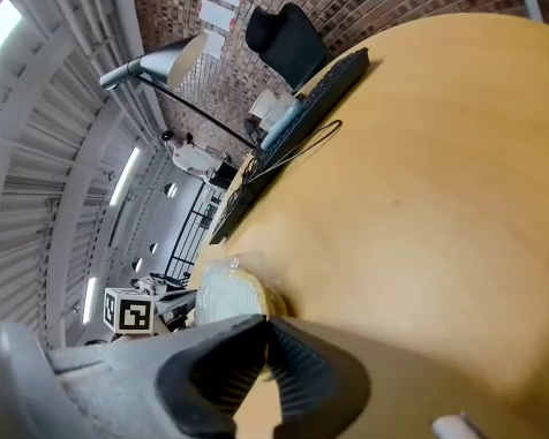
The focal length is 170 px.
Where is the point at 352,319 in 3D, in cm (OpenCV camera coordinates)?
(4.3, 5.4, 8.3)

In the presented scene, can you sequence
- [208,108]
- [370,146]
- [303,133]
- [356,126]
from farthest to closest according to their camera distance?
[208,108] > [303,133] > [356,126] > [370,146]

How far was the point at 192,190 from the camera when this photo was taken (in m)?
4.42

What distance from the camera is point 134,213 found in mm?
3904

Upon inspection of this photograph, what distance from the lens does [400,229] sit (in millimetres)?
83

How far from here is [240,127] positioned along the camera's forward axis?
102.62 inches

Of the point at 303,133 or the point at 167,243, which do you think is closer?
the point at 303,133

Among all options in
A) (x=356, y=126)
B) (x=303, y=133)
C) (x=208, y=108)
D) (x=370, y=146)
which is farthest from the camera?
(x=208, y=108)

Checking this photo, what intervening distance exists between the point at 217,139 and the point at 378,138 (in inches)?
151.63

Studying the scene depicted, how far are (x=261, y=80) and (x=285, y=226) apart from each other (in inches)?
77.42

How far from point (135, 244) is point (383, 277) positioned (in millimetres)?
5453

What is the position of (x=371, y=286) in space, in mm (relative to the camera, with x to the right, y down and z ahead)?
(53, 35, 83)

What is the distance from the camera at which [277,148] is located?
0.24 metres

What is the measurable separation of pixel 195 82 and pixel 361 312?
2.76 meters

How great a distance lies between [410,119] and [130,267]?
5688 millimetres

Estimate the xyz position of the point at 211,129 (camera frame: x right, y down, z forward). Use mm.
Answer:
(-1187, -1737, 3031)

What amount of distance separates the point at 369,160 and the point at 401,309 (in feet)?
0.35

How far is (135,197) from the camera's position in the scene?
3911 millimetres

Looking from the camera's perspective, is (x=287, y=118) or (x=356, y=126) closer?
(x=356, y=126)

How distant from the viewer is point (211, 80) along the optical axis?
171.9 centimetres

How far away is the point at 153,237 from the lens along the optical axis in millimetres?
4073

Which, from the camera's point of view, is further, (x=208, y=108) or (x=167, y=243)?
(x=167, y=243)

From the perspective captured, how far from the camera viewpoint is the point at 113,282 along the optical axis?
11.718 feet
